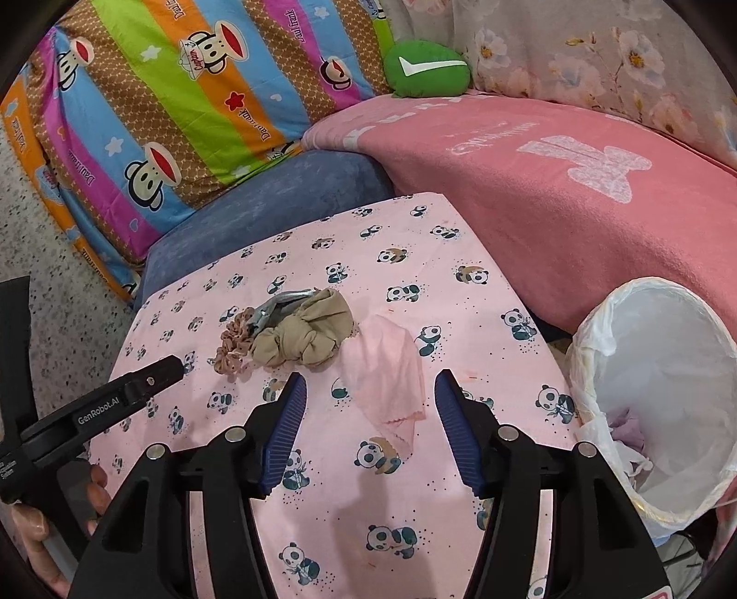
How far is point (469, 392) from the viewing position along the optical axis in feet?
0.670

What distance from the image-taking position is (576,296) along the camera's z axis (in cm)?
33.4

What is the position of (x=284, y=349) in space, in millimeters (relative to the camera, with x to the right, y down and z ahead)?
(-79, 36, 253)

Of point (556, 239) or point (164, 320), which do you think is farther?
point (164, 320)

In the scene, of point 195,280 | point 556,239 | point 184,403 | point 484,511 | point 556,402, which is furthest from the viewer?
point 195,280

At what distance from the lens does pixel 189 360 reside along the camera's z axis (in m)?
0.316

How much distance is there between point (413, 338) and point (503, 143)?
401 mm

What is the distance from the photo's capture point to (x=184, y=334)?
1.183 feet

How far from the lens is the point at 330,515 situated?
16.7 cm

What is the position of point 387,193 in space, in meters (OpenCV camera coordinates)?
(0.046, -0.318, 0.731)

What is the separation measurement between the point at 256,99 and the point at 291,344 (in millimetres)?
889

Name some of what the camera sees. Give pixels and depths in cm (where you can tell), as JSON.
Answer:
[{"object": "stocking", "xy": [307, 334], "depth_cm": 24.5}, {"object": "pink blanket", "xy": [576, 184], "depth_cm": 27.8}, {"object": "striped monkey-print pillow", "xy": [161, 106]}, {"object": "green cushion", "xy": [426, 69], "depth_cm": 79.8}, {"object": "pale pink cloth", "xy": [385, 369], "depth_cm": 23.7}, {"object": "white-lined bin", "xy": [659, 396]}]

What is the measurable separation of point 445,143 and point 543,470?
538 millimetres

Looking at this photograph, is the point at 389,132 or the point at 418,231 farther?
the point at 389,132

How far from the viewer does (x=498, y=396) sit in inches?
7.65

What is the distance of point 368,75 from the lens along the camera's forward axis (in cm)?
85.0

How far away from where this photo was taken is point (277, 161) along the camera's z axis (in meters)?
0.888

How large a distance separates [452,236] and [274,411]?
306 mm
